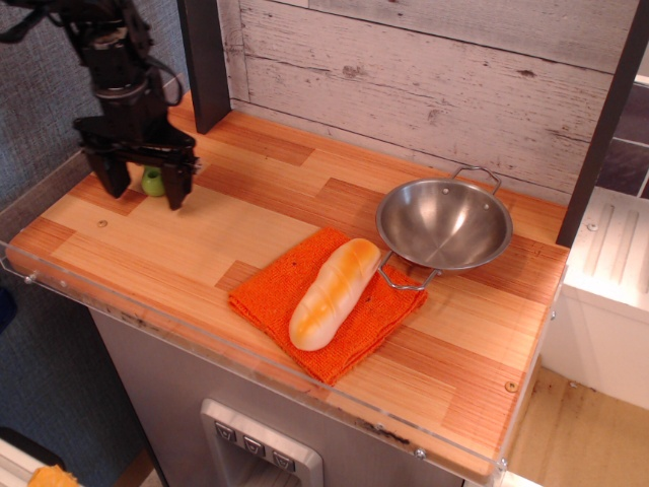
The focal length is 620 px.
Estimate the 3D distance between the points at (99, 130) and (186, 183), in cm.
7.8
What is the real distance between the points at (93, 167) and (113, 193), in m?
0.028
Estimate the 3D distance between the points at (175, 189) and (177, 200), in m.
0.014
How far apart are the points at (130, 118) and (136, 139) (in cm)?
1.9
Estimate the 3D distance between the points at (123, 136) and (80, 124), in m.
0.044
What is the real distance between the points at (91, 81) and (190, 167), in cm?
9.2
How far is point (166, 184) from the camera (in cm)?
48.4
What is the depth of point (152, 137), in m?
0.470
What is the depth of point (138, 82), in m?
0.440
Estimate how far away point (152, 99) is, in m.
0.465
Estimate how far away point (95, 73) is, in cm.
42.4
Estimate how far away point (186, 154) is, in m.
0.471
